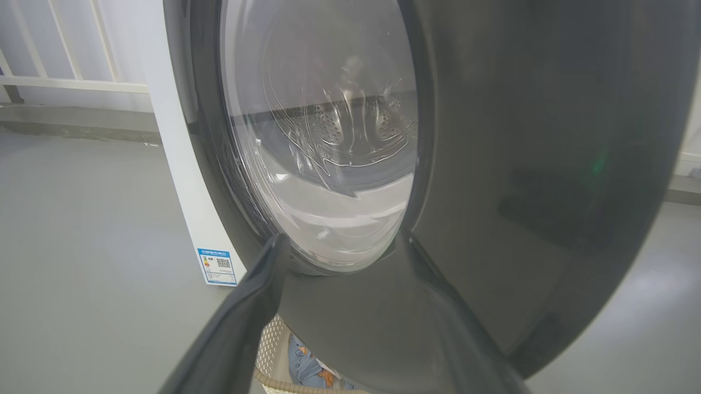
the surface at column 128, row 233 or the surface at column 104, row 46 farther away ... The surface at column 104, row 46.
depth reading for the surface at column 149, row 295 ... 57 cm.
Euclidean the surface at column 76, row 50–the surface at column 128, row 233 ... 85 cm.
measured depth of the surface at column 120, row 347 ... 48 cm.
